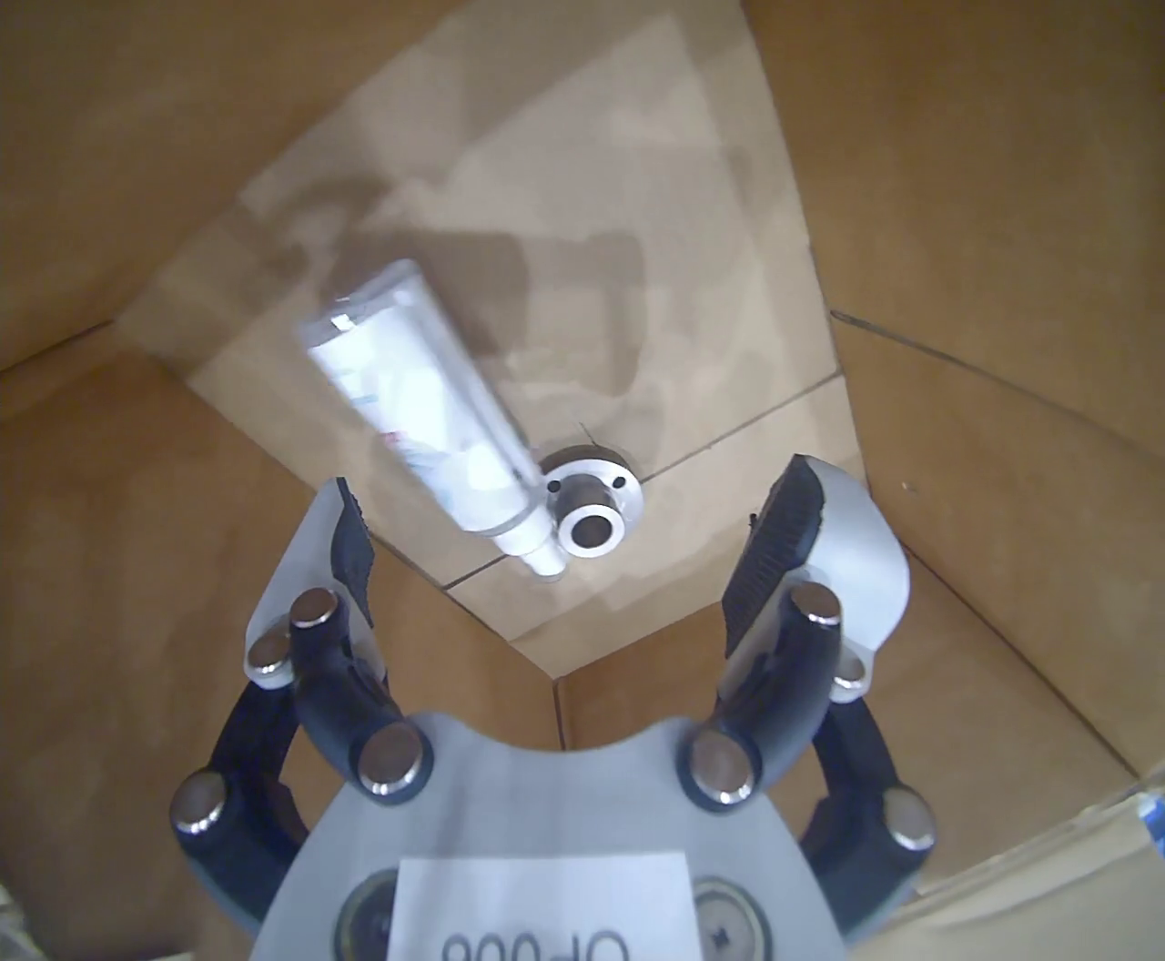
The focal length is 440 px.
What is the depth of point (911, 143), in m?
0.096
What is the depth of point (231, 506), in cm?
15.0
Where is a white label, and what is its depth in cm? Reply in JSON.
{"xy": [621, 905], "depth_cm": 4.4}
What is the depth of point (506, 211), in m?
0.141
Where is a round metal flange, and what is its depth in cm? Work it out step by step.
Position in the image: (592, 489)
Endpoints: (578, 447), (612, 550)
Size in the image = √((612 − 578)² + (550 − 447)²) = 108 px
Real size ≈ 4.8 cm
Depth = focal length × real size / size in the image = 440 × 4.8 / 108 = 19.6 cm
